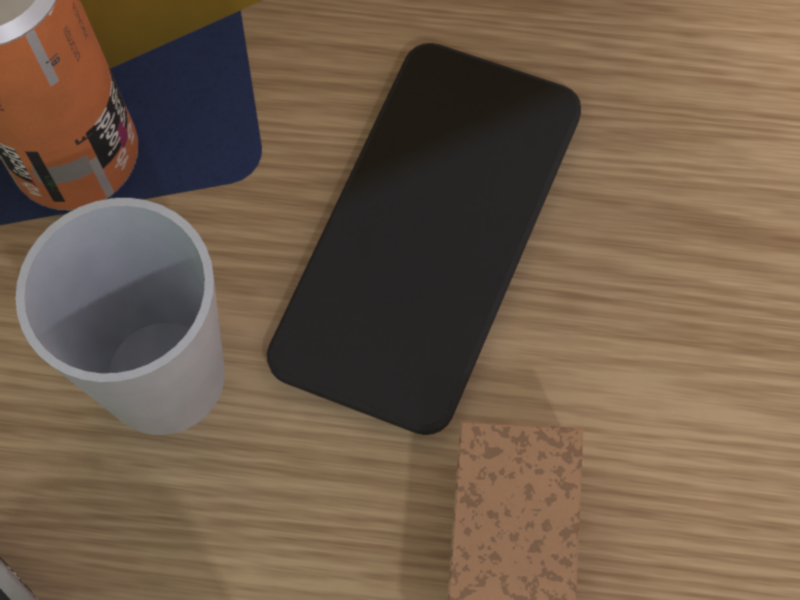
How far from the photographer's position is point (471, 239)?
66.7 centimetres

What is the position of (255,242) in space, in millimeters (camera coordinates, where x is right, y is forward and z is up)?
(-57, 682, 23)

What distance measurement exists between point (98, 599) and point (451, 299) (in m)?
0.173

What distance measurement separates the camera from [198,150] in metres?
0.699

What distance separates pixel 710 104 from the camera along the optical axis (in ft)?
2.272

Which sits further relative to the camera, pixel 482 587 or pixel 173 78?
pixel 173 78

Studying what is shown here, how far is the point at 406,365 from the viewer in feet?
2.129

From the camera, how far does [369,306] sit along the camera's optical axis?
0.659 meters

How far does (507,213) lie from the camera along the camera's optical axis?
671 mm

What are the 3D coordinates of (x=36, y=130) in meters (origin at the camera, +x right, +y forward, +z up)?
(-0.133, 0.626, 0.062)

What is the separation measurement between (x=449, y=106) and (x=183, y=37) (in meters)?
0.119

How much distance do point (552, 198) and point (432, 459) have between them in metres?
0.118

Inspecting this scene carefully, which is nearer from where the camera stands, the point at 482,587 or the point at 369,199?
the point at 482,587

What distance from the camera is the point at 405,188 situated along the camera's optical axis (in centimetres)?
67.8

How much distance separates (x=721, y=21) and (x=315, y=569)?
28.0cm

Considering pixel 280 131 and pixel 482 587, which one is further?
pixel 280 131

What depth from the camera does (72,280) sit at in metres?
0.615
